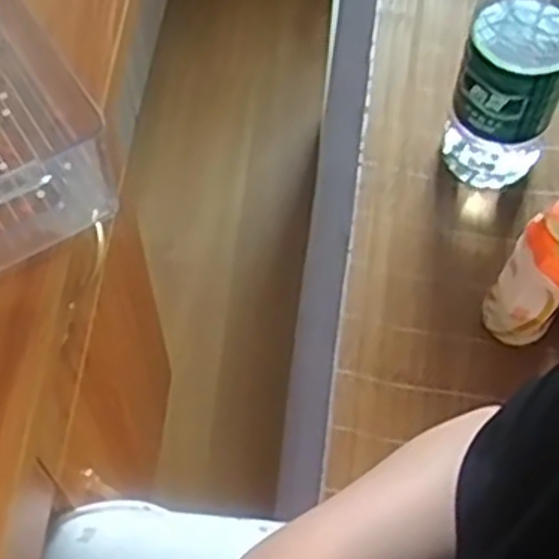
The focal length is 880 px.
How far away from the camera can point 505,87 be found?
84.1cm

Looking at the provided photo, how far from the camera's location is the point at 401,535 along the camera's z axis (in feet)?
1.230

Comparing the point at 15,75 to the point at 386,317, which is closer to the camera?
the point at 15,75

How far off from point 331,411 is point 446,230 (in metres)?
0.249

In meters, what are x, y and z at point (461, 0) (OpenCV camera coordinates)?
(0.209, -0.317, 1.087)

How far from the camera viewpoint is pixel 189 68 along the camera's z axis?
5.158ft

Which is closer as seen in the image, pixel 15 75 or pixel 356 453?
pixel 15 75

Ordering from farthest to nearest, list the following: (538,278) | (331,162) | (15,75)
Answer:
(331,162) → (538,278) → (15,75)

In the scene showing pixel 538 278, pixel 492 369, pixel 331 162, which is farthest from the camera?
pixel 331 162

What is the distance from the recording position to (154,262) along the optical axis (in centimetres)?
138.1

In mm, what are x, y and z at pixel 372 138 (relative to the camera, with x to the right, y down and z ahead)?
(99, -148, 980)

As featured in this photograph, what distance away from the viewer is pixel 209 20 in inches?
63.01

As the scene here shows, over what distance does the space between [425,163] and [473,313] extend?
0.175 m

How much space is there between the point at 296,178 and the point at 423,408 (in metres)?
0.667

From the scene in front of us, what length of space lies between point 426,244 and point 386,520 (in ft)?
1.910

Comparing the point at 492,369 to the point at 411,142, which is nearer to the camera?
the point at 492,369

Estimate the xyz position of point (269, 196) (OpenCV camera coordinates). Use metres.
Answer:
(-0.016, -0.128, 1.434)

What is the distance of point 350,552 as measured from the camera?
35.5cm

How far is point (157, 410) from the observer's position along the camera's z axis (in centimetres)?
100.2

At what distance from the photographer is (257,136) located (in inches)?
57.82

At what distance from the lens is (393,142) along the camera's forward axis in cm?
97.7

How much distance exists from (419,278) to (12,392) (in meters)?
0.536

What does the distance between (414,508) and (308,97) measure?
3.802ft
